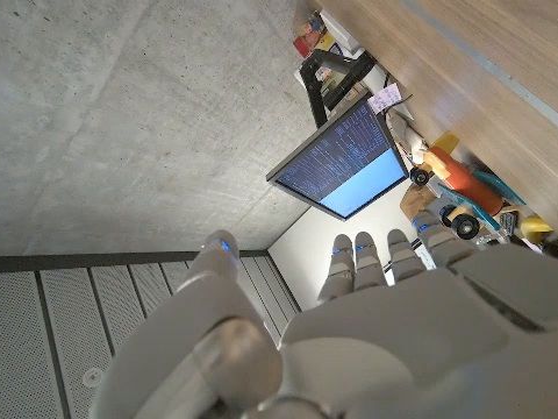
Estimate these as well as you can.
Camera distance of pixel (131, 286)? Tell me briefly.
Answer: That's 155 centimetres.
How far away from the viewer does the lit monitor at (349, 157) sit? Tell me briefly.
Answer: Around 83 centimetres.
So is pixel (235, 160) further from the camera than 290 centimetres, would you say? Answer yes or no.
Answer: no
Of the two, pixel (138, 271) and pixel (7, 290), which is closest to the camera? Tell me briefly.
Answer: It's pixel (7, 290).
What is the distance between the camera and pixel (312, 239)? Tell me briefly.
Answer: Looks like 254 centimetres.
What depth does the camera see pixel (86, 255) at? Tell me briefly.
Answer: Depth: 151 centimetres.
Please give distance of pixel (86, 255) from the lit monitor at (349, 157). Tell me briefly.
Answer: Approximately 148 centimetres.
